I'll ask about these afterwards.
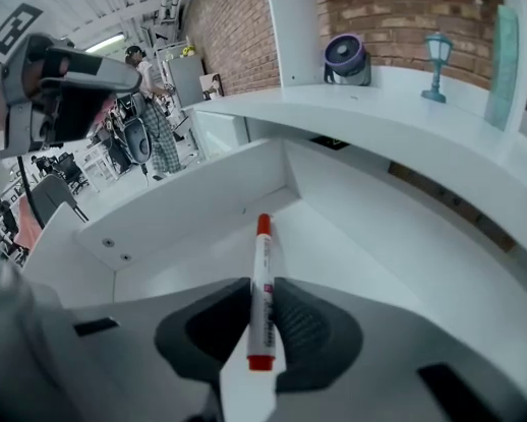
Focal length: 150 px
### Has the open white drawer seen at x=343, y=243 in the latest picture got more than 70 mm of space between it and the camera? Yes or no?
Yes.

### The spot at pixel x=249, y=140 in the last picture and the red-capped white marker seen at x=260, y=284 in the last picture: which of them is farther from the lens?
The spot at pixel x=249, y=140 in the last picture, I'd say.

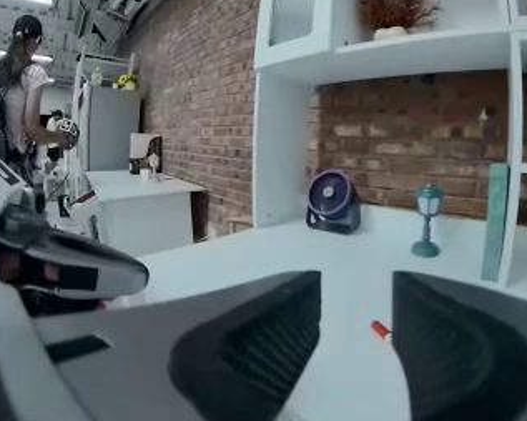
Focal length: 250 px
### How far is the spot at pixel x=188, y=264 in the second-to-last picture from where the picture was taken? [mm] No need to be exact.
The spot at pixel x=188, y=264 in the second-to-last picture sits about 156 mm away.

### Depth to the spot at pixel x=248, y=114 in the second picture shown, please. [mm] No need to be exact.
1266 mm, roughly.

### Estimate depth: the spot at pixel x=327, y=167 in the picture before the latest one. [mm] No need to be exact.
It's about 138 mm away.

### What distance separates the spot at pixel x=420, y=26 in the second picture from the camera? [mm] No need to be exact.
Depth: 455 mm.

